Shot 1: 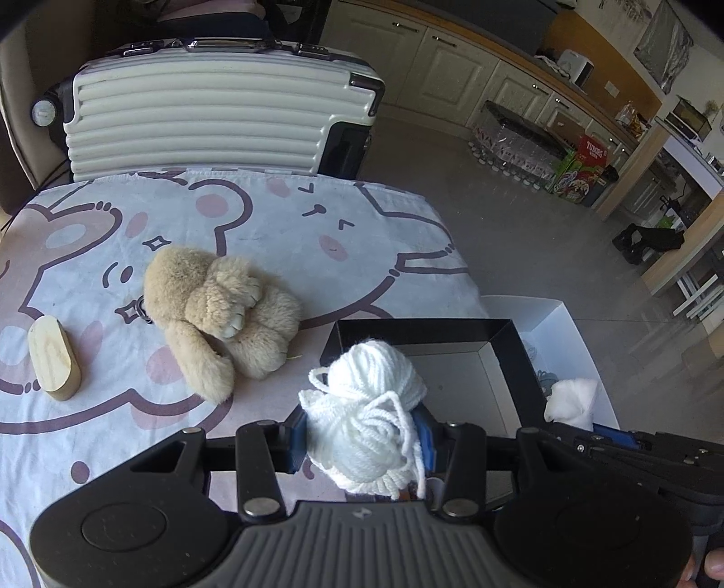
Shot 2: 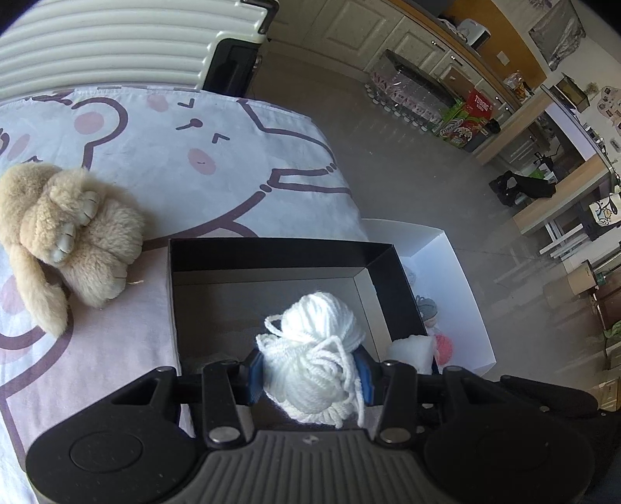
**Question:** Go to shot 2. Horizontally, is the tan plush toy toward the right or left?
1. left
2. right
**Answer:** 1. left

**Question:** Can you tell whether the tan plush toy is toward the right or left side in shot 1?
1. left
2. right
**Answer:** 1. left

